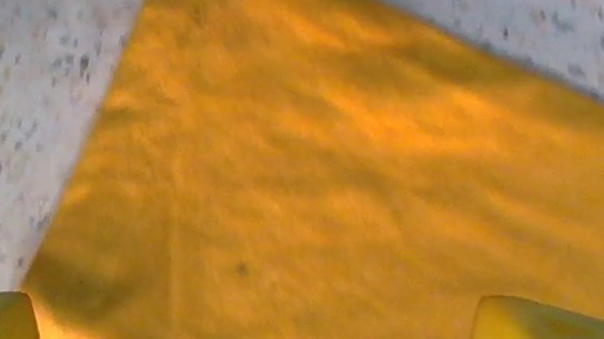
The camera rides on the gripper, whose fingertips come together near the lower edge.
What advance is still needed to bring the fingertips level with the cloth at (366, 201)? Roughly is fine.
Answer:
6 centimeters
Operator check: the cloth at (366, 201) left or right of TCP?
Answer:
right
